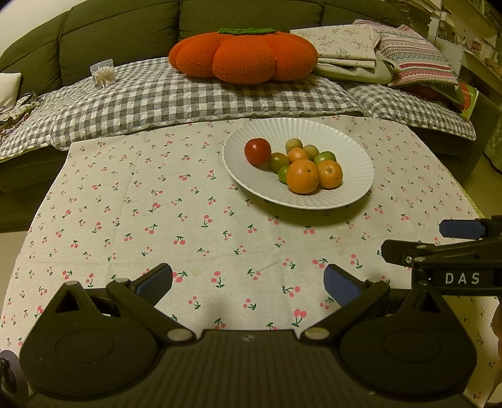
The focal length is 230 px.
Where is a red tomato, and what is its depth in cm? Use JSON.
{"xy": [257, 151], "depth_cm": 30.3}
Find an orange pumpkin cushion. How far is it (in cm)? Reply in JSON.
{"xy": [245, 56], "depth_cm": 38.4}
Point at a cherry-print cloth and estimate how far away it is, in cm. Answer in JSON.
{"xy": [141, 204], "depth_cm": 29.5}
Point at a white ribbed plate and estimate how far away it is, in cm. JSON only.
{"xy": [354, 188], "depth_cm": 27.4}
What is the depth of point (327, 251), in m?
0.251
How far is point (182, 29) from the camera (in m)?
0.707
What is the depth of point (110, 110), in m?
0.400
